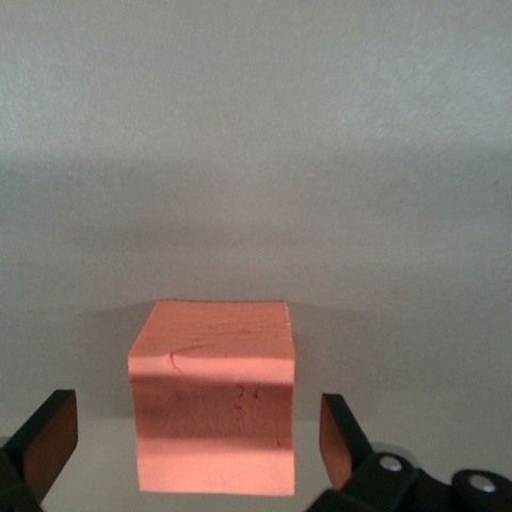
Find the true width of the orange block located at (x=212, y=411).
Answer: 5.7 centimeters.
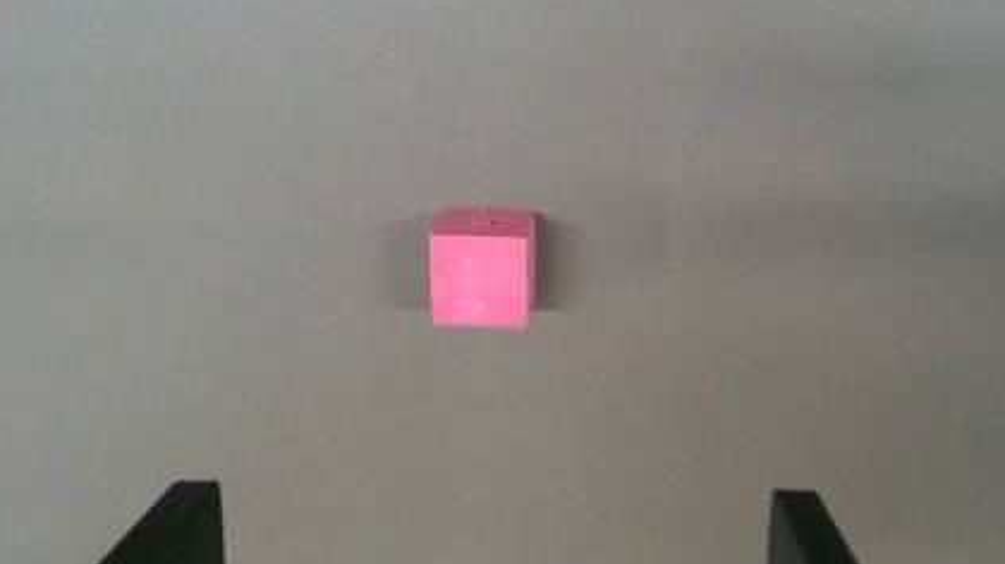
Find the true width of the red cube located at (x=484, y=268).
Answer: 6.6 centimeters.
